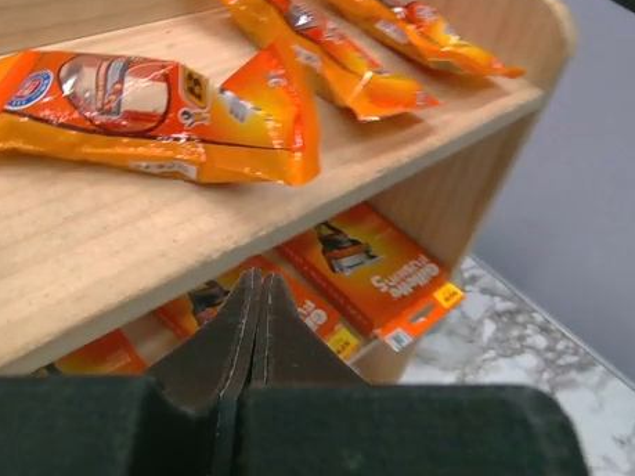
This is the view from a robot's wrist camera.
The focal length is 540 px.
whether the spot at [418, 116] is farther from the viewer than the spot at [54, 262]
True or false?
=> True
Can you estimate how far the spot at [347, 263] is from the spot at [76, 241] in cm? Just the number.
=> 30.7
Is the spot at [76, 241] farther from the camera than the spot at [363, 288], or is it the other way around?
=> spot at [363, 288]
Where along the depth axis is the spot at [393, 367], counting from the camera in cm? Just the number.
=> 64.0
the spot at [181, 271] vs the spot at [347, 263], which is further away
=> spot at [347, 263]
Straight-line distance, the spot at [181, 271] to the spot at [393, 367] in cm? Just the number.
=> 46.9
